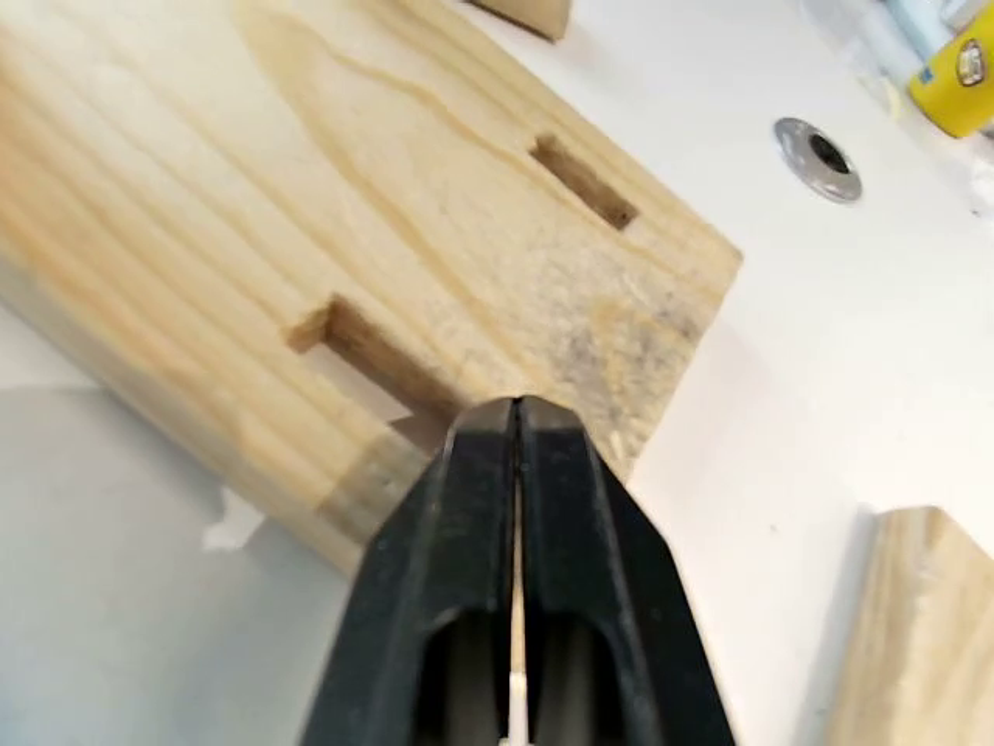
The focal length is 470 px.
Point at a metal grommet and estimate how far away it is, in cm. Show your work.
Location: (813, 156)
Edges: (778, 121), (857, 200)
Size in the image = sqrt((857 - 778)**2 + (200 - 121)**2) = 112 px
Real size ~ 5.9 cm
Depth = focal length * real size / size in the image = 470 * 5.9 / 112 = 24.8 cm
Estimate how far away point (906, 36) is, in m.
0.466
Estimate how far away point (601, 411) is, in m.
0.115
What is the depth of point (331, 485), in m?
0.091
